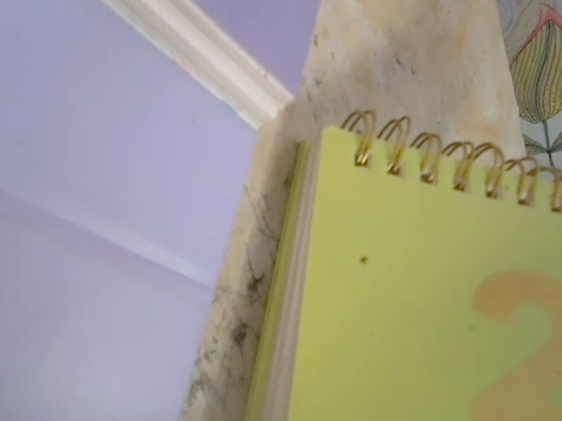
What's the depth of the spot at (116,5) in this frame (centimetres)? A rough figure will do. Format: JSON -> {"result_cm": 8}
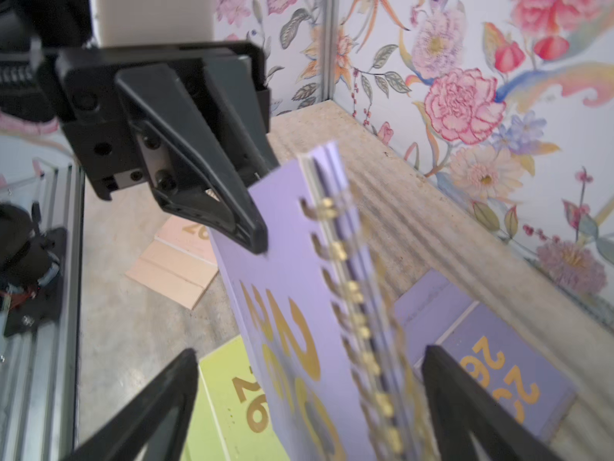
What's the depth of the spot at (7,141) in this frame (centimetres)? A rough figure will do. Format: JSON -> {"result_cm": 55}
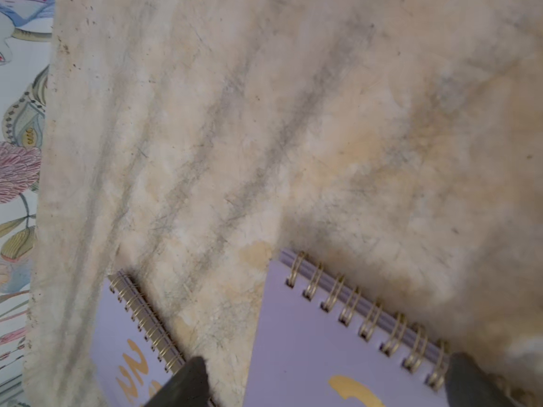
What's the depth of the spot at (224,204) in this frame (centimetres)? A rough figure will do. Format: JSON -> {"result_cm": 17}
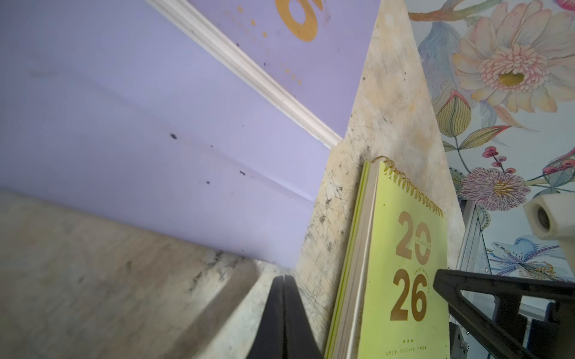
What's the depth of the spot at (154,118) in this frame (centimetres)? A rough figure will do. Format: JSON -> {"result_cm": 8}
